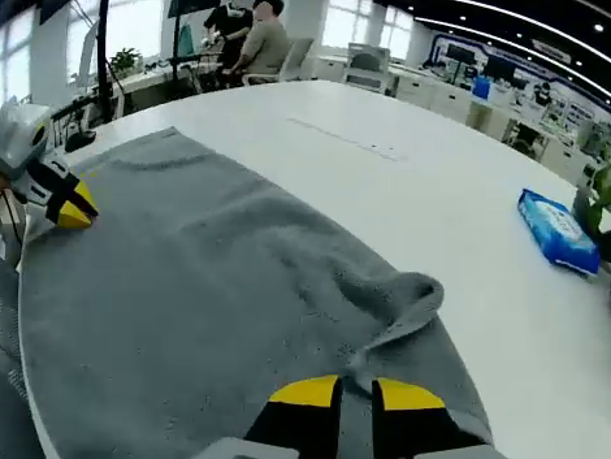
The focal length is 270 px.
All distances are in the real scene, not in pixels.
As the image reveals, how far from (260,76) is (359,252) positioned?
1982 millimetres

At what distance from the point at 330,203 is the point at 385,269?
115 millimetres

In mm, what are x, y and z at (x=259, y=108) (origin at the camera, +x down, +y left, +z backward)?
(-312, 128, -659)

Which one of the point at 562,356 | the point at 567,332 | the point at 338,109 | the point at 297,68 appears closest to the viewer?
the point at 562,356

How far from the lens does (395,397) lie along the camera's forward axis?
81 millimetres

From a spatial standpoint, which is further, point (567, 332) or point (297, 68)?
point (297, 68)

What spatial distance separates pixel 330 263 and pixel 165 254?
15.5cm

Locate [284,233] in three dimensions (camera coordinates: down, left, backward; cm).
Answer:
(0.4, 2.1, -26.7)

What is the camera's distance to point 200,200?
1.002 feet

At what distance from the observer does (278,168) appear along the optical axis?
1.244 feet

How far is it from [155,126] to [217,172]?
13.52 inches

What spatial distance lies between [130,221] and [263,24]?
2.048 metres

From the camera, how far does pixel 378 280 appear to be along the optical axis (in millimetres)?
212

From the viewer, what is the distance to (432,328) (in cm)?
17.9

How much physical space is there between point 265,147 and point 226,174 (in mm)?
110

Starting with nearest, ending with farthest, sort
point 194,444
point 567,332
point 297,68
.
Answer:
point 194,444, point 567,332, point 297,68

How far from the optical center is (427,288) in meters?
0.196

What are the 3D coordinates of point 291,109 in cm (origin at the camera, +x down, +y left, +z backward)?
(-30.7, 4.4, -66.0)

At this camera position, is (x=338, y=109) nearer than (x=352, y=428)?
No

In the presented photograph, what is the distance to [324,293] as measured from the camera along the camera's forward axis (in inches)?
8.31

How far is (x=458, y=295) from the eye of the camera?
21.3 cm

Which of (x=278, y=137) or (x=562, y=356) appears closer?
(x=562, y=356)

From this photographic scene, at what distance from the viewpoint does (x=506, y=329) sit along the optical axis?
0.593 ft
